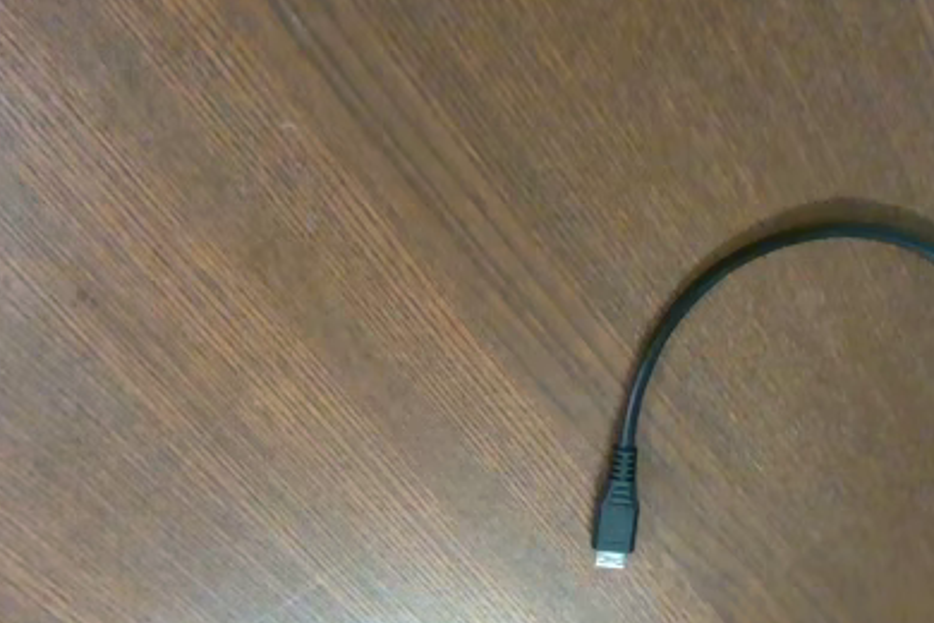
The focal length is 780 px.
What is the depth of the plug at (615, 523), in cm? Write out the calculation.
Actual size ≈ 4.5 cm
Edge pixels: (609, 566), (626, 447)
Size in the image = √((626 - 609)² + (566 - 447)²) = 120 px
Distance from the camera = focal length · actual size / size in the image = 780 · 4.5 / 120 = 29.2 cm
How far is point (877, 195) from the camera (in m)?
0.267
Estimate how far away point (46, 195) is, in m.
0.221
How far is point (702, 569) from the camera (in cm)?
29.6
